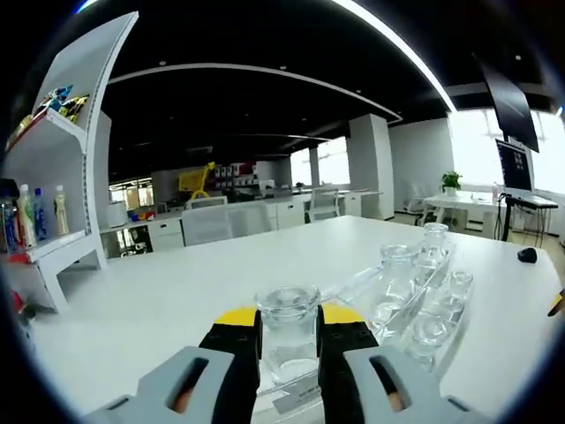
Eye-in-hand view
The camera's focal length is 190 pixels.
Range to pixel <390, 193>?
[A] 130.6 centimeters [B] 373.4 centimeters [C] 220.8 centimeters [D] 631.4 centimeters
[B] 373.4 centimeters
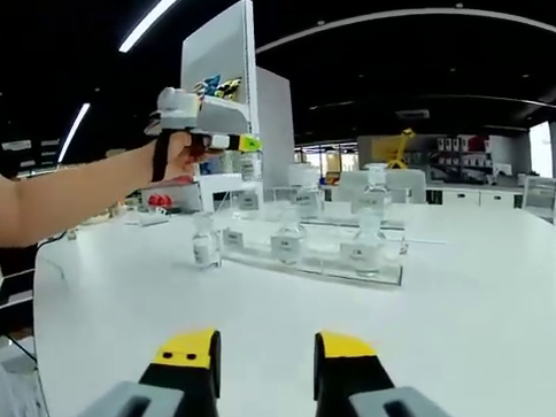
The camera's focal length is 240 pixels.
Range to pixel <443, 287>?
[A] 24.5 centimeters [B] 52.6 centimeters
[A] 24.5 centimeters
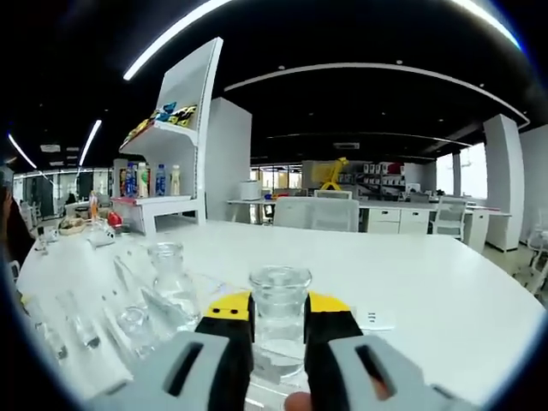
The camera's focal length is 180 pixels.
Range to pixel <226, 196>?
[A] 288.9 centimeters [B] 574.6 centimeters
[A] 288.9 centimeters
